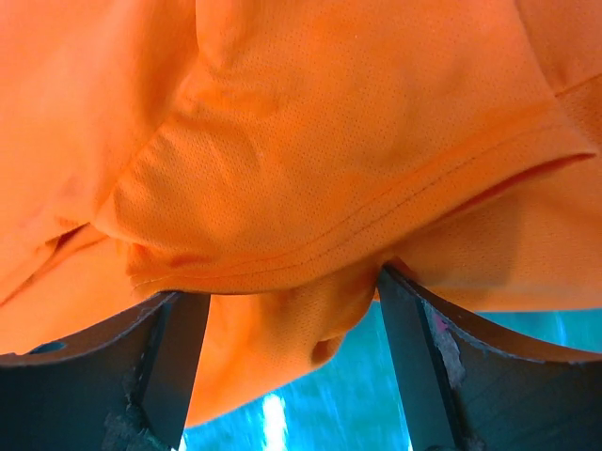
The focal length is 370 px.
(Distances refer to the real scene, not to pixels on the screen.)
> Next, the distance between the point at (55, 192) and the point at (137, 342).
4.5 inches
> How far is the point at (116, 164) from the point at (216, 216)?
2.0 inches
> Please compute the straight-line distance between the point at (102, 92) and the point at (174, 58).
1.3 inches
> Would you say the point at (102, 92) or the point at (137, 342) is farther from the camera?
the point at (102, 92)
> checking depth order, the point at (216, 216) or the point at (55, 192) nearer the camera?
the point at (216, 216)
